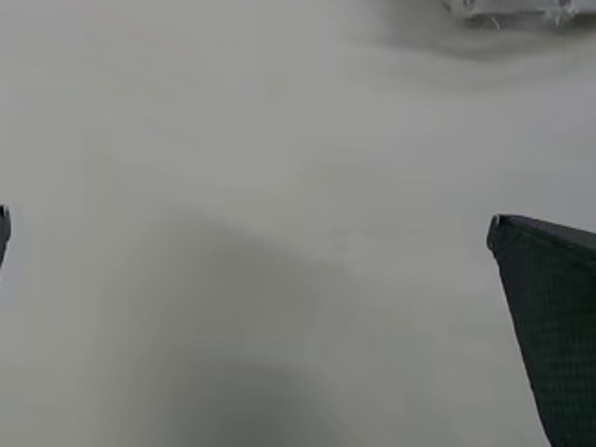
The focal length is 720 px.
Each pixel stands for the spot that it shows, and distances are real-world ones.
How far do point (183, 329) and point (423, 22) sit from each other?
0.121 meters

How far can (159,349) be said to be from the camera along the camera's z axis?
0.121 meters

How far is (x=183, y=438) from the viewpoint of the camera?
11.2 centimetres

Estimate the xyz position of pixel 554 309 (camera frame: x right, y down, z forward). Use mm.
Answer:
(30, 10, 90)

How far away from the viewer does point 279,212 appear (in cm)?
14.8

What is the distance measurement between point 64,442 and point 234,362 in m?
0.031

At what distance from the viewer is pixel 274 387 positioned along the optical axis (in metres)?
0.120

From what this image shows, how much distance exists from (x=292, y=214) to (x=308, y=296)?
2.1 cm

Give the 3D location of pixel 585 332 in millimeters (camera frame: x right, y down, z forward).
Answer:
(31, 12, 84)

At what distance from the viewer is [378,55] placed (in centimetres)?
19.3

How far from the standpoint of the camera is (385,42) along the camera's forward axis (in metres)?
0.196

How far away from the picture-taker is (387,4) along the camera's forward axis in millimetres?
210

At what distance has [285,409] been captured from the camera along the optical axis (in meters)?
0.118

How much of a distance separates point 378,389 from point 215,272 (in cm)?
3.6

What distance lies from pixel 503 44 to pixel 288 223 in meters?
0.091

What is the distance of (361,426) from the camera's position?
0.384ft

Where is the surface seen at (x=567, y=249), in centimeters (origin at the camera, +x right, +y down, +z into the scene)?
(3.1, 0.3, 8.7)
